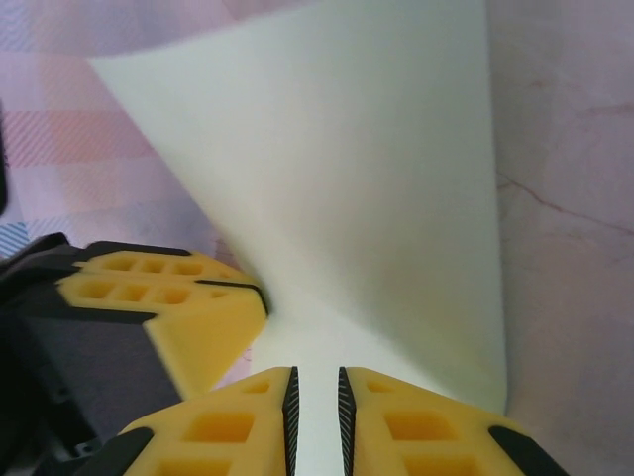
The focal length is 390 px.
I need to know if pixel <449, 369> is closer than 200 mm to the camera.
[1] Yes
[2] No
1
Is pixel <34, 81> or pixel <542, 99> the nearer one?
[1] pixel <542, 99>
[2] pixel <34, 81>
1
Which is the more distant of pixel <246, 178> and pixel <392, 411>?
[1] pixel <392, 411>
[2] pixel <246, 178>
2
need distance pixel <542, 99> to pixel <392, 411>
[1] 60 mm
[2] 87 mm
1
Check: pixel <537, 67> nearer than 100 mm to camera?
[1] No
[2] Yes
2
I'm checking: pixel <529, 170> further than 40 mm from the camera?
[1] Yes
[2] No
1
